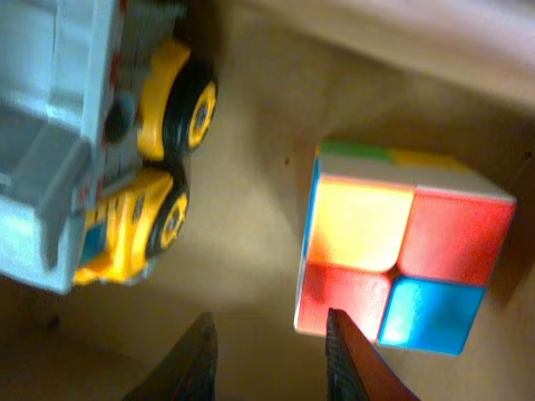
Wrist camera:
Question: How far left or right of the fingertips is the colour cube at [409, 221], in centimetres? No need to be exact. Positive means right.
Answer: 4

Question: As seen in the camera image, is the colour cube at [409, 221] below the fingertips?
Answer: No.

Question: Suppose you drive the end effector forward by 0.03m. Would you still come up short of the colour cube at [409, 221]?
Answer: No.

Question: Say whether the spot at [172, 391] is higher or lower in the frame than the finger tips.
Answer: Lower.

